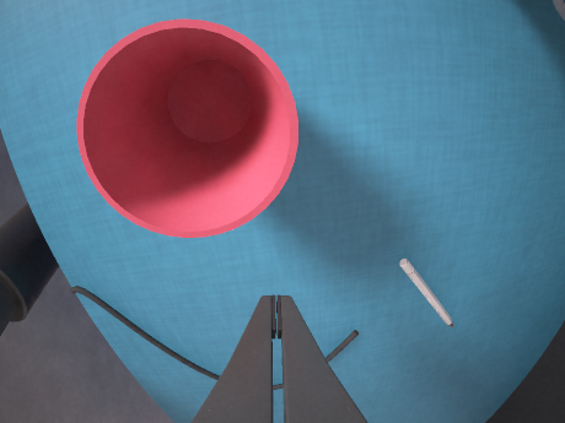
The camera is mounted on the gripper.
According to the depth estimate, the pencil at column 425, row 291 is 10.7 inches from the camera.
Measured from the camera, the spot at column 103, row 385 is 26.5 inches away.
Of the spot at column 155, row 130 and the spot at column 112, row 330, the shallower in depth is the spot at column 155, row 130.
